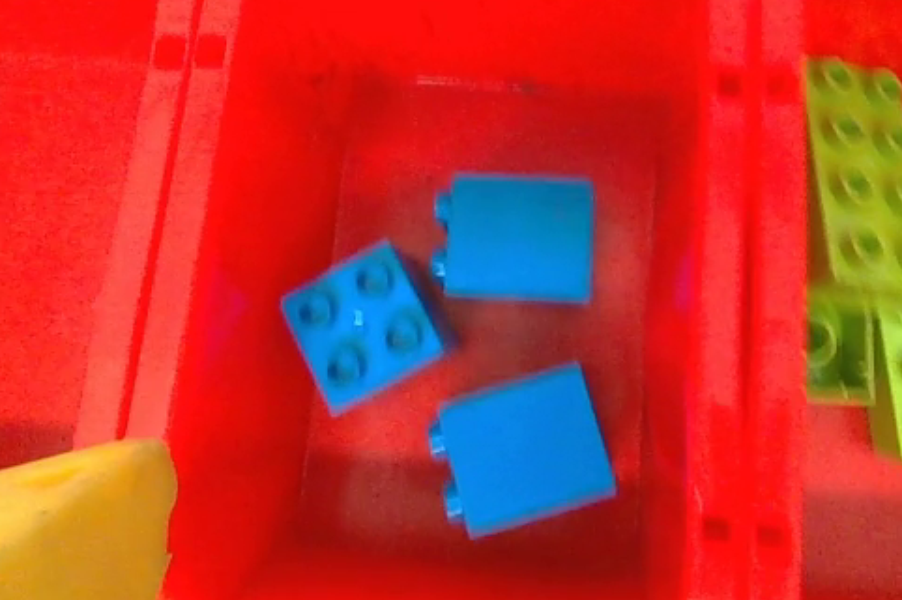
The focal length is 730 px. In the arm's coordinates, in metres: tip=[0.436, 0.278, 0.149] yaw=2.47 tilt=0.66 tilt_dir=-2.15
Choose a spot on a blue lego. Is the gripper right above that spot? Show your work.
Blue lego: at (523, 443)
Where the gripper would land: (572, 420)
Error right in the image ≈ -0.013 m
Error up in the image ≈ -0.006 m
Image right, in the arm's axes = (cos(yaw), sin(yaw)) = (cos(2.47), sin(2.47)) = (-0.783, 0.622)
Image up, in the arm's axes = (-sin(yaw), cos(yaw)) = (-0.622, -0.783)
Move = error right × image right + error up × image up = -0.013 × (-0.783, 0.622) + (-0.006) × (-0.622, -0.783) = (0.014, -0.003) m
Goal = tip + move = (0.436, 0.278) + (0.014, -0.003) = (0.450, 0.275) m
Distance to move = √(0.014² + (-0.003)²) = 0.014 m
Lined up (within 0.02 m)? 0.014 < 0.02, so yes
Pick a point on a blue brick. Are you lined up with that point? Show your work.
Blue brick: at (363, 328)
Where the gripper would land: (572, 420)
Error right in the image ≈ -0.051 m
Error up in the image ≈ 0.023 m
Image right, in the arm's axes = (cos(yaw), sin(yaw)) = (cos(2.47), sin(2.47)) = (-0.783, 0.622)
Image up, in the arm's axes = (-sin(yaw), cos(yaw)) = (-0.622, -0.783)
Move = error right × image right + error up × image up = -0.051 × (-0.783, 0.622) + 0.023 × (-0.622, -0.783) = (0.026, -0.050) m
Goal = tip + move = (0.436, 0.278) + (0.026, -0.050) = (0.462, 0.228) m
Distance to move = √(0.026² + (-0.050)²) = 0.056 m
Lined up (within 0.02 m)? 0.056 ≥ 0.02, so no
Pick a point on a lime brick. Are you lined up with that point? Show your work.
Lime brick: at (871, 243)
Where the gripper would land: (572, 420)
Error right in the image ≈ 0.071 m
Error up in the image ≈ 0.041 m
Image right, in the arm's axes = (cos(yaw), sin(yaw)) = (cos(2.47), sin(2.47)) = (-0.783, 0.622)
Image up, in the arm's axes = (-sin(yaw), cos(yaw)) = (-0.622, -0.783)
Move = error right × image right + error up × image up = 0.071 × (-0.783, 0.622) + 0.041 × (-0.622, -0.783) = (-0.081, 0.012) m
Goal = tip + move = (0.436, 0.278) + (-0.081, 0.012) = (0.355, 0.290) m
Distance to move = √((-0.081)² + 0.012²) = 0.082 m
Lined up (within 0.02 m)? 0.082 ≥ 0.02, so no
